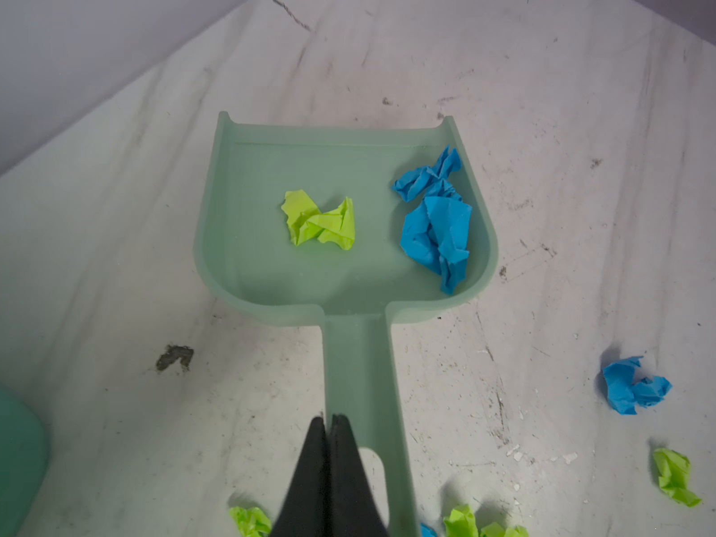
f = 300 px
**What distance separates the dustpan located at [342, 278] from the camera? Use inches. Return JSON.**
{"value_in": 6.1}

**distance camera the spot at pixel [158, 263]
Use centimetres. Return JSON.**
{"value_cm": 26.2}

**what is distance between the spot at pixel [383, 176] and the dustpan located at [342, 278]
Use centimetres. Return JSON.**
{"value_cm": 6.6}

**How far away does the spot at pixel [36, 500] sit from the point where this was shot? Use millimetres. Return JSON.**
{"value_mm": 210}

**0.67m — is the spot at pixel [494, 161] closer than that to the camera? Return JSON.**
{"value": true}

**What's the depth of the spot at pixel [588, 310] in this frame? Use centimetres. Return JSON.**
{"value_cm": 26.1}

